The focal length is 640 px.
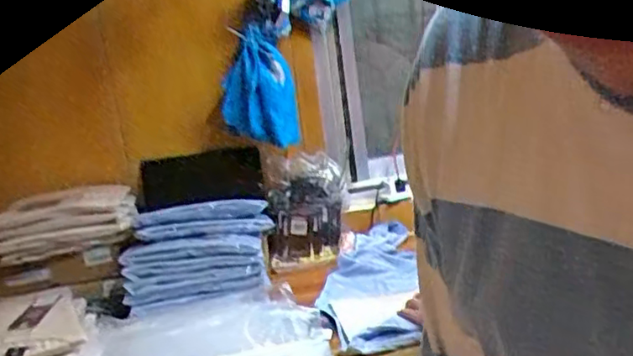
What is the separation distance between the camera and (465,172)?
28.6 centimetres

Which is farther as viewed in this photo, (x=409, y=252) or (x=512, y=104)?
(x=409, y=252)

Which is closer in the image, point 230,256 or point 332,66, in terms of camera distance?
point 230,256

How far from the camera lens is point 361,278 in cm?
127.0

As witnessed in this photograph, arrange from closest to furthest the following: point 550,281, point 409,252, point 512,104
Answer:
point 550,281 → point 512,104 → point 409,252

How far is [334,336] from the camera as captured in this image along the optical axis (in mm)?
1040

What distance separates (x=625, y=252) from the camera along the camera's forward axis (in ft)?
0.660

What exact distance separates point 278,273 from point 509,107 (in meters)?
1.204

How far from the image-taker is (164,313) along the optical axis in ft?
3.653

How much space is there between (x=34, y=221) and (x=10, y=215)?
52 mm

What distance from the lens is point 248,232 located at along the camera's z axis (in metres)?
1.228

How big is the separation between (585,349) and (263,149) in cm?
126.1

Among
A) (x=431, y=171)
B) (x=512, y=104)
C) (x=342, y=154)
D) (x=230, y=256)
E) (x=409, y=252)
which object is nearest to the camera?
(x=512, y=104)

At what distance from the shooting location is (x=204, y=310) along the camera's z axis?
43.90 inches

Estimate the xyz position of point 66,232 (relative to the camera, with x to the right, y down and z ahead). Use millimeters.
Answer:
(-499, 108, 1275)

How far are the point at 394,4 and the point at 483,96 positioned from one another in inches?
58.19

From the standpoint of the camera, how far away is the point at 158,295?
116.1 cm

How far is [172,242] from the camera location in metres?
1.213

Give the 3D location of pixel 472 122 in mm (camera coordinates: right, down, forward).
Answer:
(71, -26, 292)

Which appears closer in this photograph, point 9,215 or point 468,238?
point 468,238

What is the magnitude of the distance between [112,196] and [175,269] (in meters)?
0.318

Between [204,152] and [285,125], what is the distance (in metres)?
0.394

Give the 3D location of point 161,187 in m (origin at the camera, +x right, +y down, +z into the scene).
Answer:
(-0.374, 0.023, 1.543)
